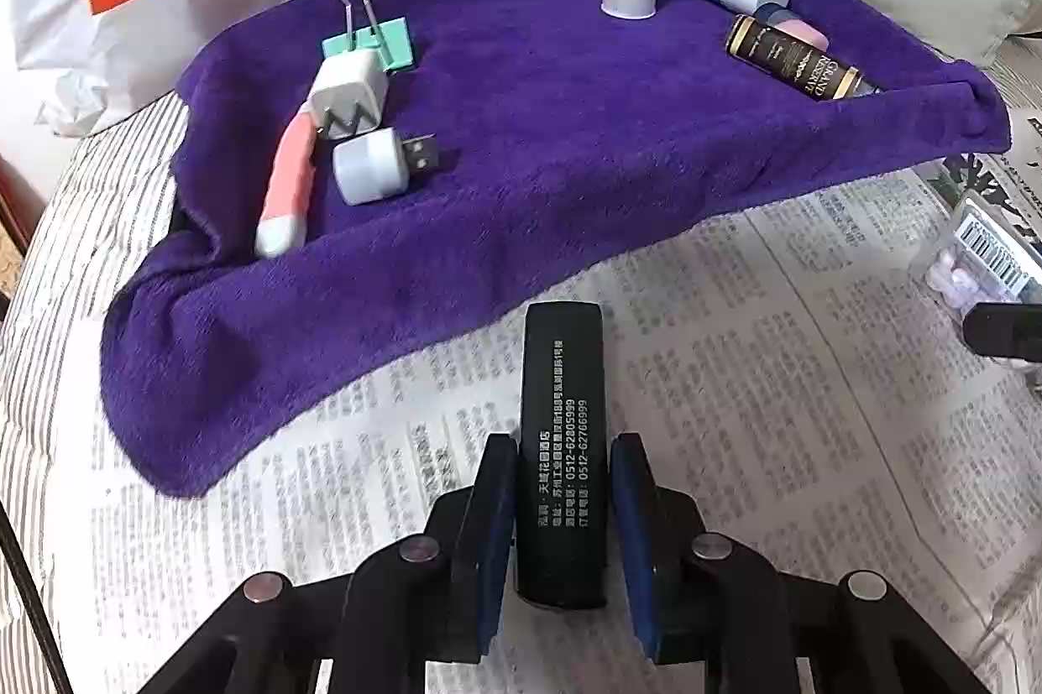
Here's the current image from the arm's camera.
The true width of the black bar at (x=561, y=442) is 2.0 centimetres.
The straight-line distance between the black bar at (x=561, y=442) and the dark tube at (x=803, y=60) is 20.0 centimetres.
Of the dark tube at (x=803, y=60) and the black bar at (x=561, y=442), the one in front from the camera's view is the black bar.
